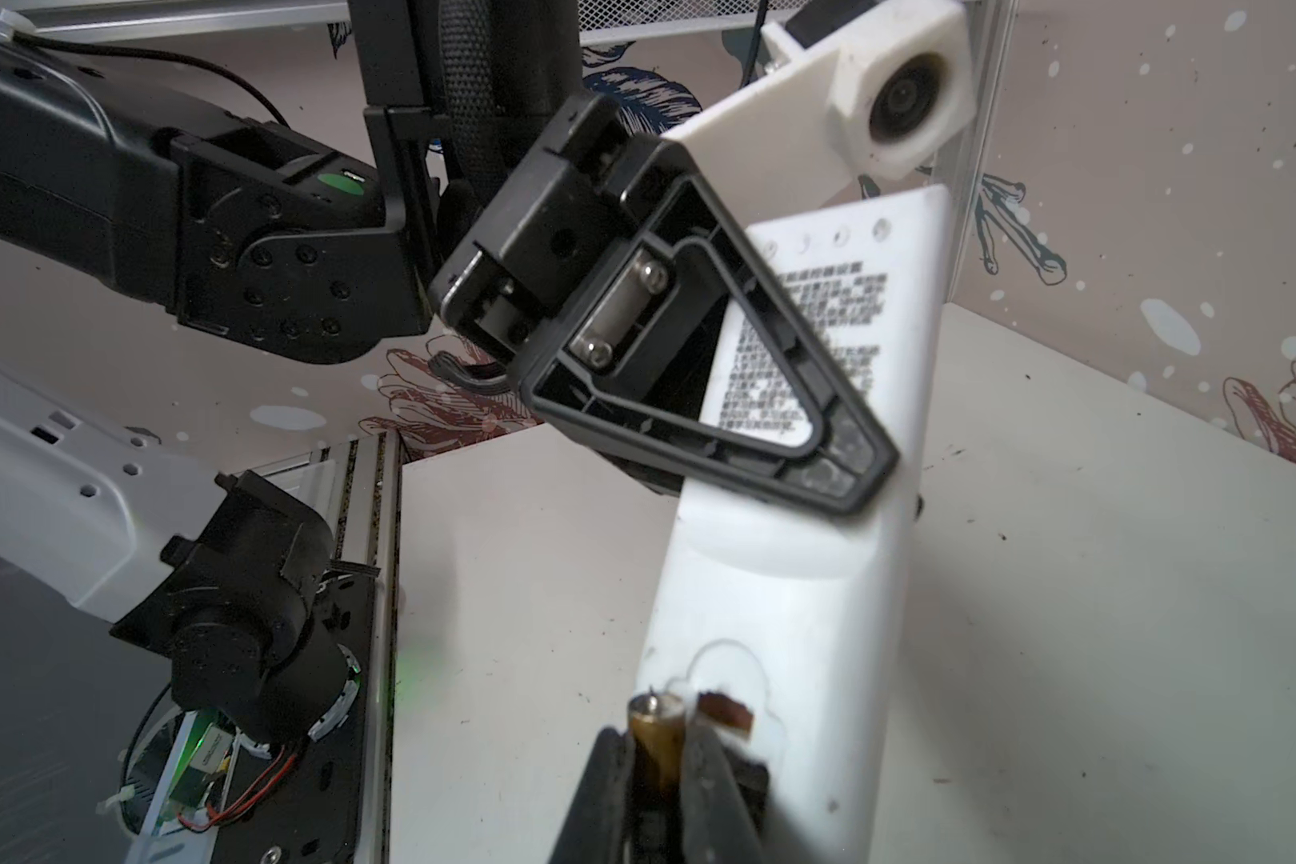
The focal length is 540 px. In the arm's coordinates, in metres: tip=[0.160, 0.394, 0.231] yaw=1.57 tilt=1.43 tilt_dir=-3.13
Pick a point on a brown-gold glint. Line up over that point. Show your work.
Brown-gold glint: at (725, 710)
Where the gripper would land: (650, 752)
Error right in the picture ~ 0.014 m
Error up in the picture ~ 0.005 m
Picture right, in the arm's axes = (cos(yaw), sin(yaw)) = (cos(1.57), sin(1.57)) = (0.001, 1.000)
Picture up, in the arm's axes = (-sin(yaw), cos(yaw)) = (-1.000, 0.001)
Move = error right * picture right + error up * picture up = 0.014 * (0.001, 1.000) + 0.005 * (-1.000, 0.001) = (-0.005, 0.014) m
Target = tip + move = (0.160, 0.394) + (-0.005, 0.014) = (0.155, 0.408) m
Distance to move = sqrt((-0.005)**2 + 0.014**2) = 0.015 m
Lined up already (within 0.02 m)? 0.015 < 0.02, so yes
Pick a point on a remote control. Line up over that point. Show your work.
Remote control: at (789, 622)
Where the gripper would land: (650, 752)
Error right in the picture ~ 0.027 m
Error up in the picture ~ 0.013 m
Picture right, in the arm's axes = (cos(yaw), sin(yaw)) = (cos(1.57), sin(1.57)) = (0.001, 1.000)
Picture up, in the arm's axes = (-sin(yaw), cos(yaw)) = (-1.000, 0.001)
Move = error right * picture right + error up * picture up = 0.027 * (0.001, 1.000) + 0.013 * (-1.000, 0.001) = (-0.013, 0.027) m
Target = tip + move = (0.160, 0.394) + (-0.013, 0.027) = (0.147, 0.421) m
Distance to move = sqrt((-0.013)**2 + 0.027**2) = 0.030 m
Lined up already (within 0.02 m)? 0.030 >= 0.02, so no
